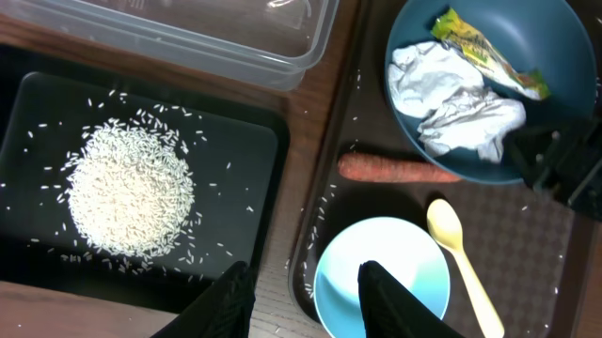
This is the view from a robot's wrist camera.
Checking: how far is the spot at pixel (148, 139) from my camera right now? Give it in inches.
~11.5 in
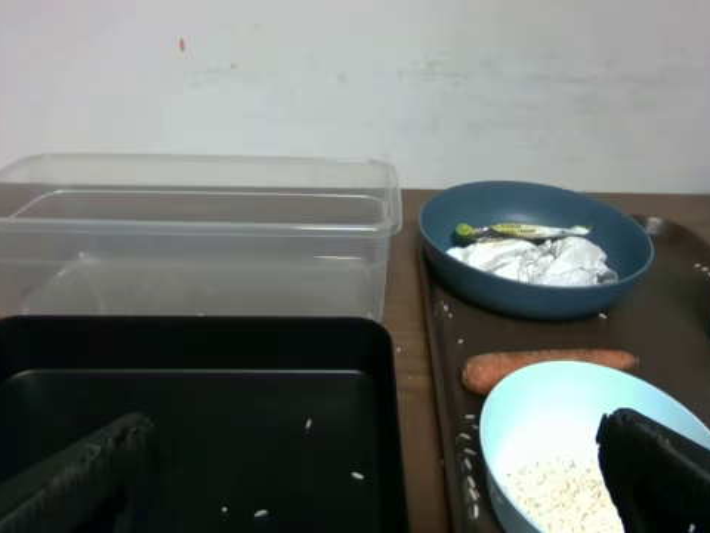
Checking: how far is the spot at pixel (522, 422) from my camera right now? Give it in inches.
~10.3 in
